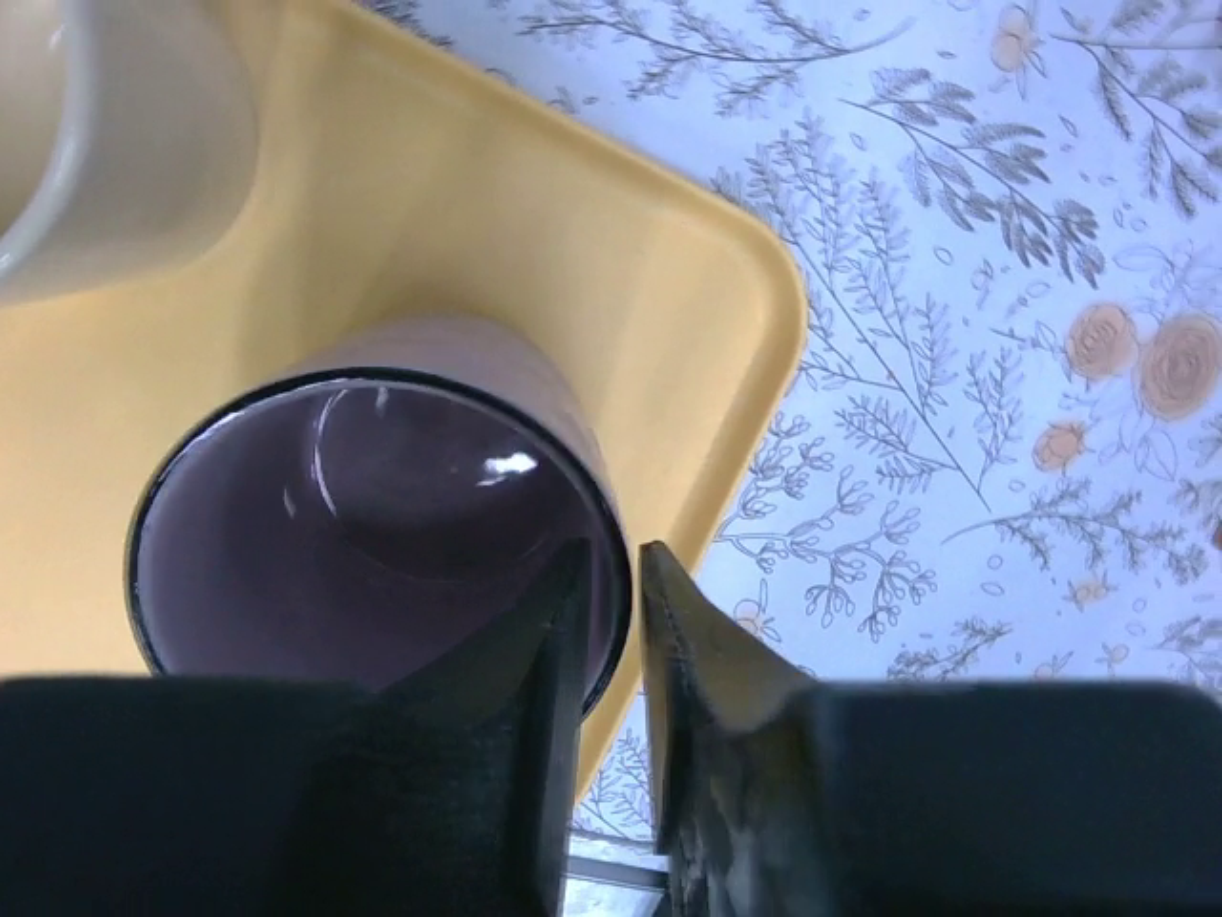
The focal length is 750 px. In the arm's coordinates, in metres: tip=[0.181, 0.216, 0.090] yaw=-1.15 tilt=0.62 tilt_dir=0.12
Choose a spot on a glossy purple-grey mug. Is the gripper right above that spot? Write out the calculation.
Glossy purple-grey mug: at (371, 505)
Spot straight below the gripper: (560, 453)
Error right in the image ~ -0.054 m
Error up in the image ~ -0.005 m
Image right, in the arm's axes = (cos(yaw), sin(yaw)) = (cos(-1.15), sin(-1.15)) = (0.408, -0.913)
Image up, in the arm's axes = (-sin(yaw), cos(yaw)) = (0.913, 0.408)
Move = error right * image right + error up * image up = -0.054 * (0.408, -0.913) + (-0.005) * (0.913, 0.408) = (-0.027, 0.047) m
Target = tip + move = (0.181, 0.216) + (-0.027, 0.047) = (0.154, 0.263) m
Distance to move = sqrt((-0.027)**2 + 0.047**2) = 0.054 m
Lined up (within 0.02 m)? 0.054 >= 0.02, so no
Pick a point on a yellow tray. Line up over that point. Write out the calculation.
Yellow tray: at (417, 186)
Spot straight below the gripper: (560, 453)
Error right in the image ~ -0.037 m
Error up in the image ~ 0.077 m
Image right, in the arm's axes = (cos(yaw), sin(yaw)) = (cos(-1.15), sin(-1.15)) = (0.408, -0.913)
Image up, in the arm's axes = (-sin(yaw), cos(yaw)) = (0.913, 0.408)
Move = error right * image right + error up * image up = -0.037 * (0.408, -0.913) + 0.077 * (0.913, 0.408) = (0.055, 0.065) m
Target = tip + move = (0.181, 0.216) + (0.055, 0.065) = (0.236, 0.281) m
Distance to move = sqrt(0.055**2 + 0.065**2) = 0.085 m
Lined up before the move (within 0.02 m)? 0.085 >= 0.02, so no
